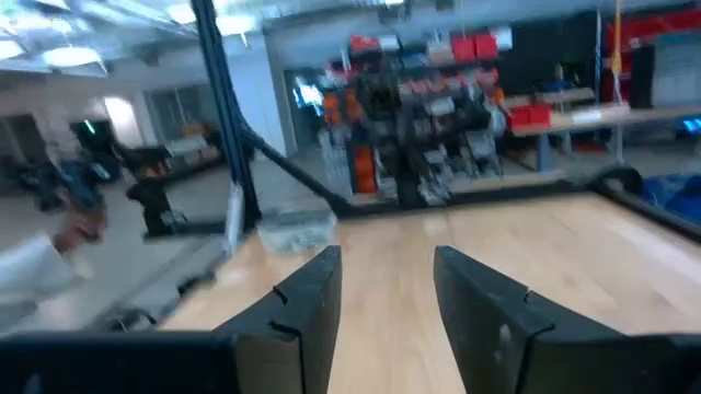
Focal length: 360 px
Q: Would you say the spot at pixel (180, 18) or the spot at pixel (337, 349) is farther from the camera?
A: spot at pixel (180, 18)
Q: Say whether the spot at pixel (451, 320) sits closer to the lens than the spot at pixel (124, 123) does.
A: yes
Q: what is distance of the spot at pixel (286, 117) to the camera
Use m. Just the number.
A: 4.46
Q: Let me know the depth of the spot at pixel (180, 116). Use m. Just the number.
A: 4.42
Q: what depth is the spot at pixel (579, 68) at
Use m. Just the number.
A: 3.61
